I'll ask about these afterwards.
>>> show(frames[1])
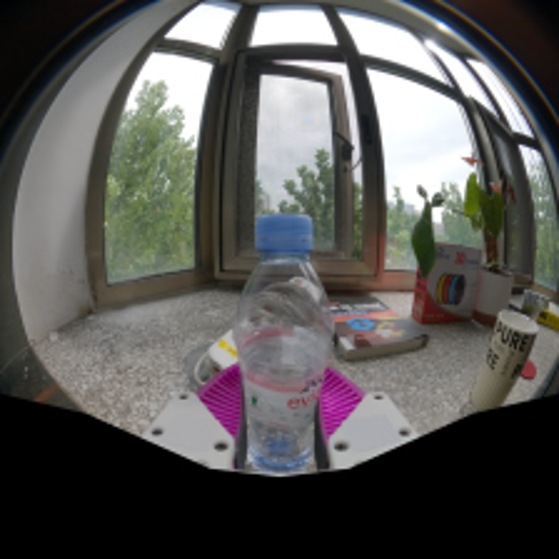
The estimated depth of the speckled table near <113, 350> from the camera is 31.6 centimetres.
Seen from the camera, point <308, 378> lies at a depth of 10.4 centimetres.
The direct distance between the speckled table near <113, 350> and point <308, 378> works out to 41.3 centimetres.
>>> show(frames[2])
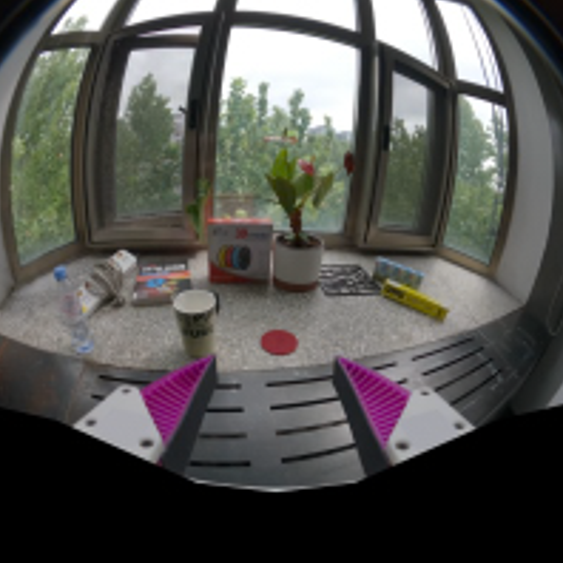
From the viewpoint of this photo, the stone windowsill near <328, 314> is 72.0 centimetres away.
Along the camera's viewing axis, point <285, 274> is 79.3 centimetres out.
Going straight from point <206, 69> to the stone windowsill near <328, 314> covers 101.7 centimetres.
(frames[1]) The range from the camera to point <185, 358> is 33.4 centimetres.
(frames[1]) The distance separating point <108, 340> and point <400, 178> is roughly 105.6 centimetres.
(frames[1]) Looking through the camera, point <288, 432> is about 11.6 centimetres away.
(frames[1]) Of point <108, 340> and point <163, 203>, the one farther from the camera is point <163, 203>.
